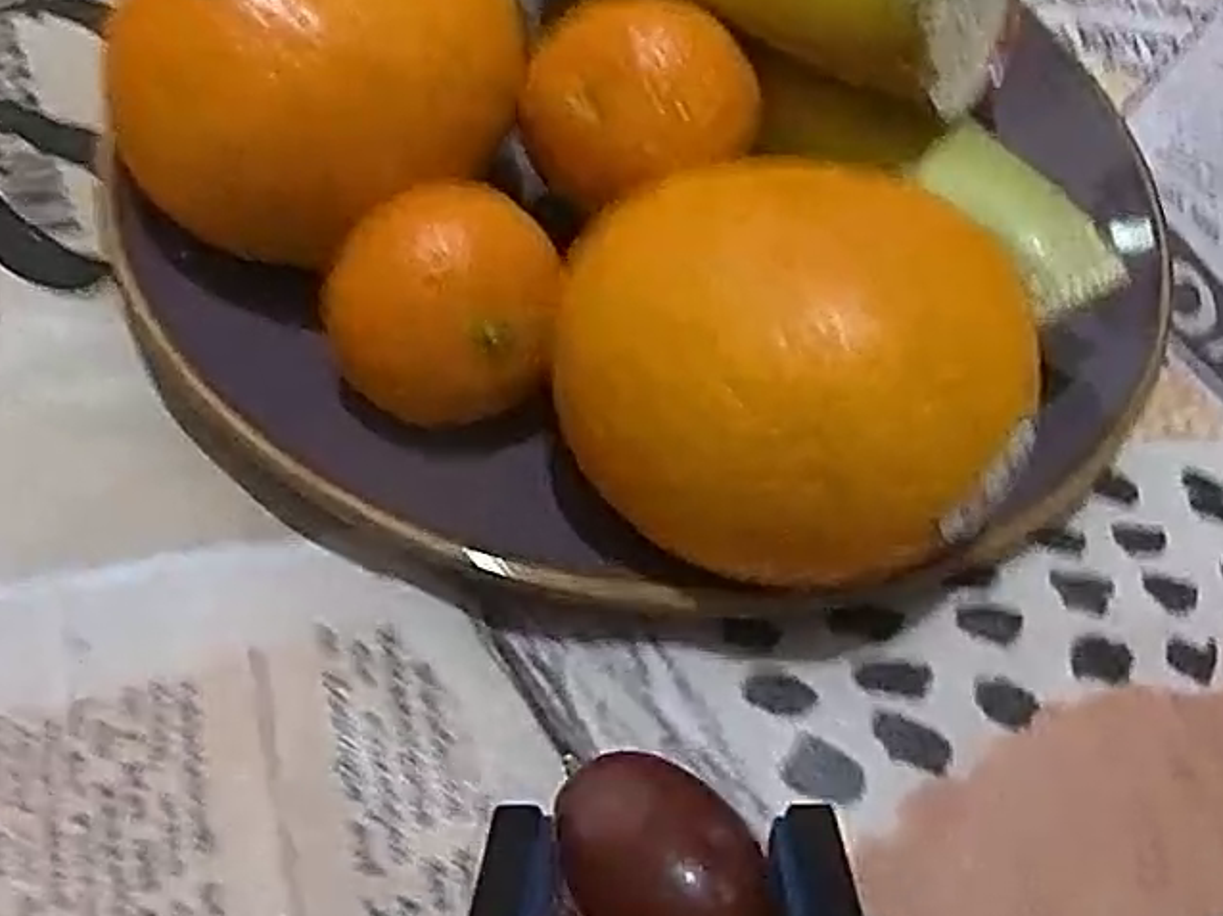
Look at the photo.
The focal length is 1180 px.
- width of the big stickered orange near 790,359: 2.3 inches
- distance between the big stickered orange near 790,359 and the biggest orange near 311,39: 3.0 inches
- measured depth of the dark plate near 227,332: 6.2 inches
